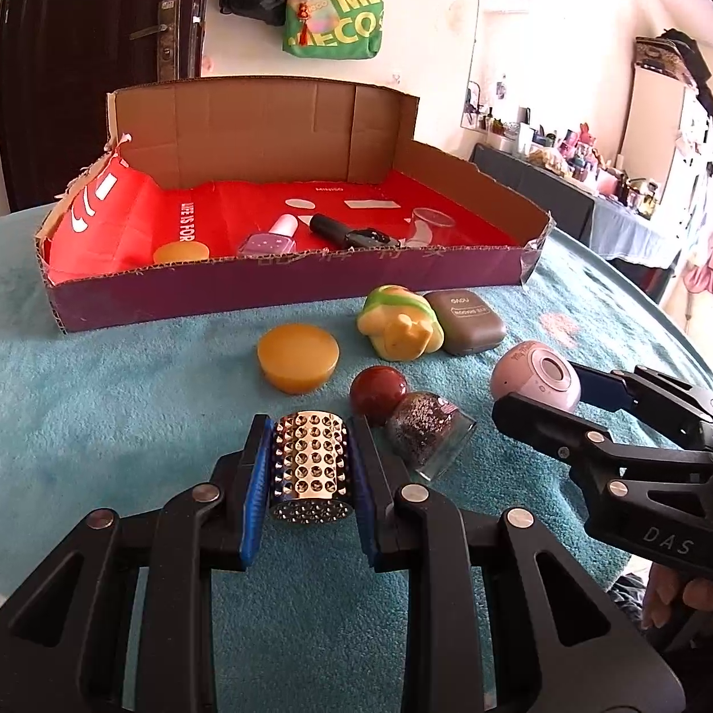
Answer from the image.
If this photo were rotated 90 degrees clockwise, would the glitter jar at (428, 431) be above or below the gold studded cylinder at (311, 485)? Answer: below
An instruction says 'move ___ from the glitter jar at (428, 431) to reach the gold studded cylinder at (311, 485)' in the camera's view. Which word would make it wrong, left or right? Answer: right
